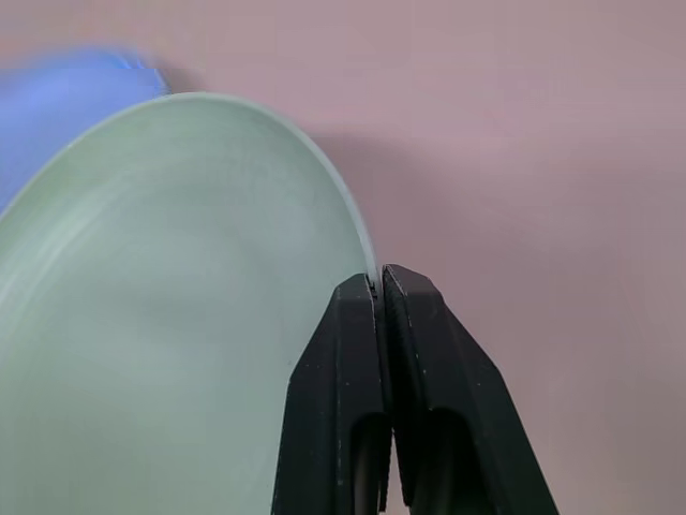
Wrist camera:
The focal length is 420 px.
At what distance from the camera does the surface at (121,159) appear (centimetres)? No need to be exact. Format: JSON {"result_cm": 18}
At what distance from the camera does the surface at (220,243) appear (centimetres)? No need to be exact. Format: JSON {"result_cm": 15}
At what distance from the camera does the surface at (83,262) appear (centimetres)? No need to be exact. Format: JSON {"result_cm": 18}
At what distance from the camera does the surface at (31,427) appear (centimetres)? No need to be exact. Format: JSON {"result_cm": 16}
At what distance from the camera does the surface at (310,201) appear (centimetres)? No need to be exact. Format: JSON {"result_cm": 13}
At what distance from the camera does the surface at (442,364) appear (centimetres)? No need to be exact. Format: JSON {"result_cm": 7}
